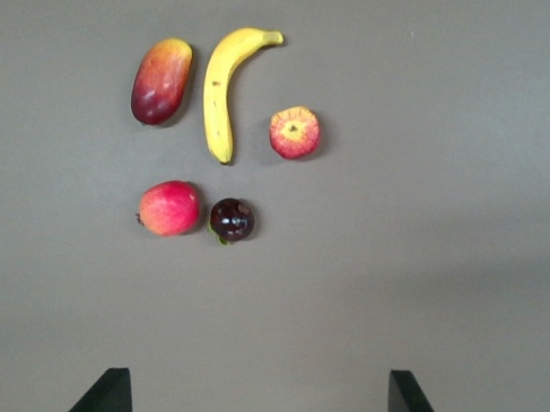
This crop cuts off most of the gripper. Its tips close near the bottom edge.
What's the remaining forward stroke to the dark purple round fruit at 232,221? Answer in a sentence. The dark purple round fruit at 232,221 lies ahead of the gripper tips, along the gripper axis, by 42.4cm.
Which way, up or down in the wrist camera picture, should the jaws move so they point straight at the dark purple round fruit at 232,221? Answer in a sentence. In the camera picture, the vertical way to aim at the dark purple round fruit at 232,221 is up.
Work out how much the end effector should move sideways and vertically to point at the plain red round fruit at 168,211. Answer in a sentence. Aligning the claw with the plain red round fruit at 168,211 in the tool frame takes 14.6cm to the left and 4.6cm up.
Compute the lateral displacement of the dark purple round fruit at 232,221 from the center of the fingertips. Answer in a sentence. The TCP must translate sideways to align with the dark purple round fruit at 232,221, by 6.4cm to the left.
